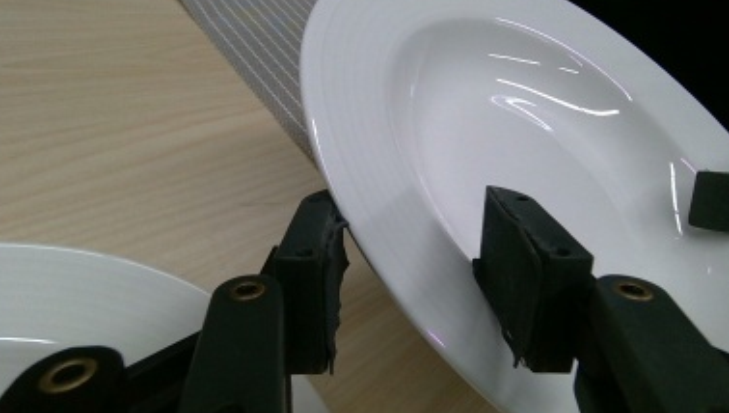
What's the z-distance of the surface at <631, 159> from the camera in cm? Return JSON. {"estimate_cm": 19.2}
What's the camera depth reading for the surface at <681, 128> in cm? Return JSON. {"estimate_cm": 19.2}
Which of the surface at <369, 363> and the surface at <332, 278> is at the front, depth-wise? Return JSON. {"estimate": "surface at <332, 278>"}
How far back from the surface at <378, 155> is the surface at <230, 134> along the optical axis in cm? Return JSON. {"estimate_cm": 15.4}
